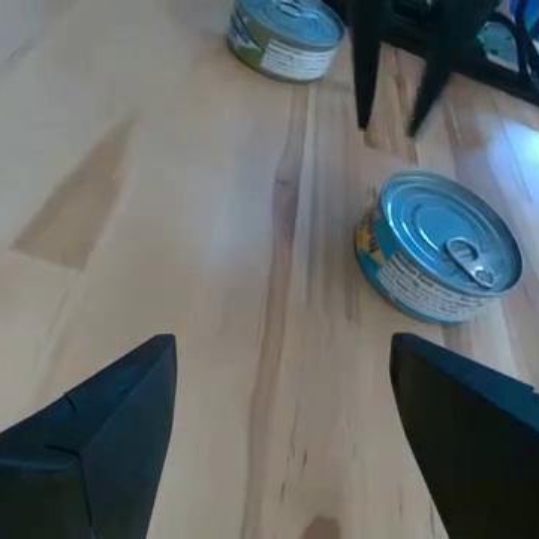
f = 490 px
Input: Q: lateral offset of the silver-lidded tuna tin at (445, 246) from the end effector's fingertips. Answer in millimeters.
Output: Maybe 92 mm right.
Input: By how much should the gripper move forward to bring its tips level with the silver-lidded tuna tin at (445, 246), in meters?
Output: I'd say 0.140 m.
